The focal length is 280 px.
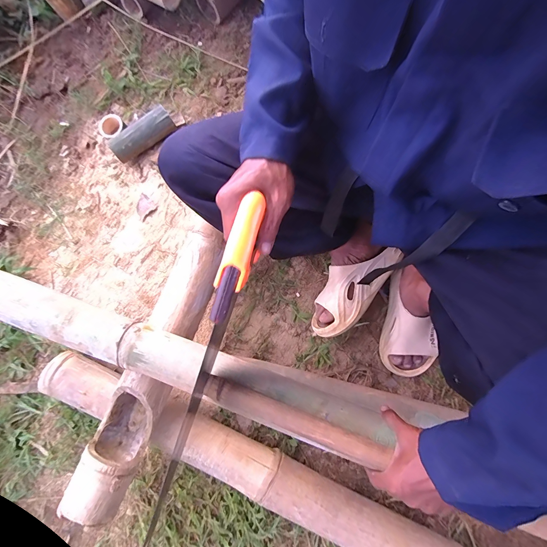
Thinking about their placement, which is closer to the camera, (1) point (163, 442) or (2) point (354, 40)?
(2) point (354, 40)

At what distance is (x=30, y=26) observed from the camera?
765mm

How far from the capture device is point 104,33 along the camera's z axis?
2.589 ft

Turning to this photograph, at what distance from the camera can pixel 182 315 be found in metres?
0.519

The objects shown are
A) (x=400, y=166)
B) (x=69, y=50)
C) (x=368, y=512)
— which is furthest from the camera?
(x=69, y=50)

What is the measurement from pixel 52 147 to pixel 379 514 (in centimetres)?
112.3

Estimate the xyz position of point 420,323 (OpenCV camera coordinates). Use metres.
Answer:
(0.285, 0.096, 0.551)

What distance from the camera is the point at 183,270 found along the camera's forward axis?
0.541m

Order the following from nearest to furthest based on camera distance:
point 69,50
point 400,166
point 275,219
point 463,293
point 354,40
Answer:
1. point 354,40
2. point 400,166
3. point 275,219
4. point 463,293
5. point 69,50

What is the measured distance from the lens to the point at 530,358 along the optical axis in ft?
0.914

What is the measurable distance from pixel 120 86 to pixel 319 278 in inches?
28.61

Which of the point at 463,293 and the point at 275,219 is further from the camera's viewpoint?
the point at 463,293

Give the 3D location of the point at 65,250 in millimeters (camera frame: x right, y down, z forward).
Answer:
(-526, -59, 719)

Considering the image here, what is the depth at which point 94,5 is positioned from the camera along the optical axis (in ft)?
2.511

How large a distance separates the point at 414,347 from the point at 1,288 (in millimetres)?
741

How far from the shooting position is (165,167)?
457mm

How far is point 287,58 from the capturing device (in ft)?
0.987

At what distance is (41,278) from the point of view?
0.719 m

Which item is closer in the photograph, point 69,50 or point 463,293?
point 463,293

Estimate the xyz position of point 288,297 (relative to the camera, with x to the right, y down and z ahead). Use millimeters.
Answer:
(36, 55, 663)

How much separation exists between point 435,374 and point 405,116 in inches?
21.89

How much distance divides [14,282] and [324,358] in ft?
1.919

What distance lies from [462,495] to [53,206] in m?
0.977
